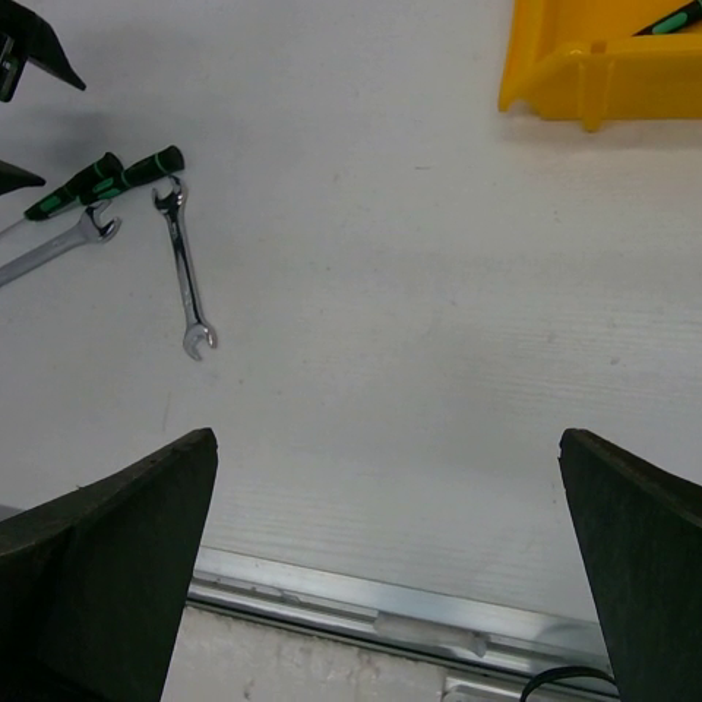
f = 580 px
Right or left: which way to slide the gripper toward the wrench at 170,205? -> Left!
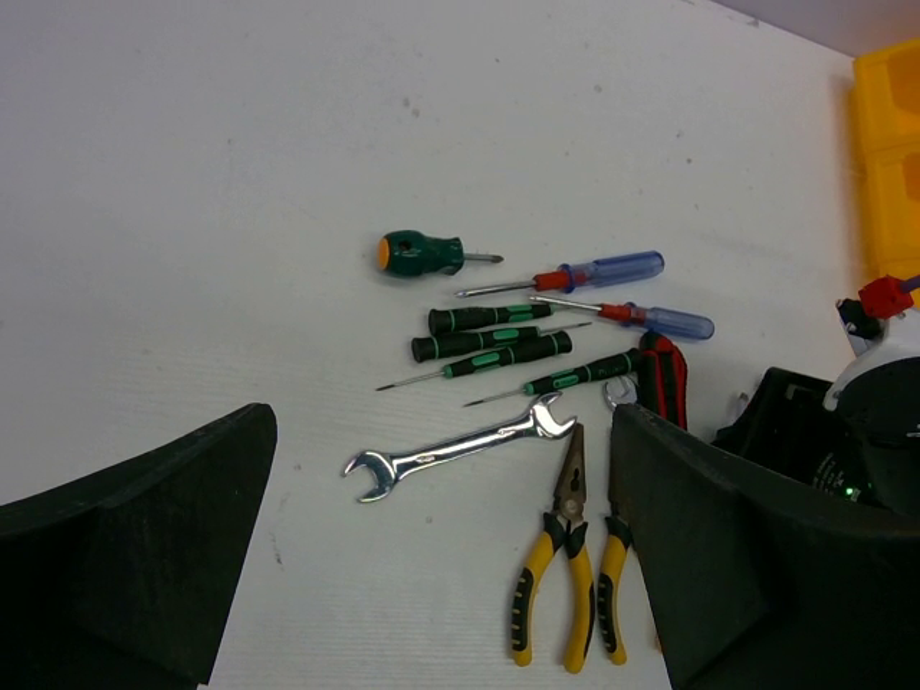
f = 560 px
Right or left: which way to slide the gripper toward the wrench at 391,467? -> Left!
